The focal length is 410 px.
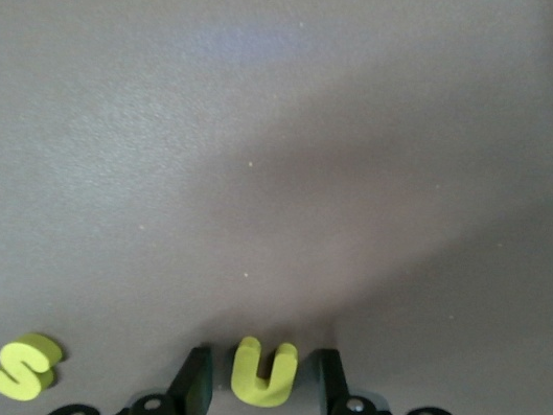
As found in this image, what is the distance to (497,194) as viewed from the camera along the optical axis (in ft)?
0.46

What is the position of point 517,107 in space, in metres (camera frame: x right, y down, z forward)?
(0.082, -0.034, 0.135)

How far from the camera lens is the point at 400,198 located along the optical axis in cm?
14.3

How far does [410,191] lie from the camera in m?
0.14

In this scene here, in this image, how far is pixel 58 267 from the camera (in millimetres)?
156

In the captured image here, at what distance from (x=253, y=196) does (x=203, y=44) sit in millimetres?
54

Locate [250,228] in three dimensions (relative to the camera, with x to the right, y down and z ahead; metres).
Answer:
(-0.009, 0.008, 0.148)

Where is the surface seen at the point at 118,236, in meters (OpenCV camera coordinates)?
(-0.059, 0.011, 0.153)

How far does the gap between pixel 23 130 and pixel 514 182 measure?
0.18 m

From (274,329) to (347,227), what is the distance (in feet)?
0.16

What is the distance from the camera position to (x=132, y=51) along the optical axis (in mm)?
142

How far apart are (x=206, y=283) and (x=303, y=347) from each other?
45 mm

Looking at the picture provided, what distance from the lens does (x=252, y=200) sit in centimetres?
14.7

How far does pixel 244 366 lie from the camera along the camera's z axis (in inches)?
5.85

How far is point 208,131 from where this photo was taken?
0.474 feet

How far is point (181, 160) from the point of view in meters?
0.15

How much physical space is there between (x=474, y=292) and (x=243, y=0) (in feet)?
0.43

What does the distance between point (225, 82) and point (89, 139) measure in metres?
0.05
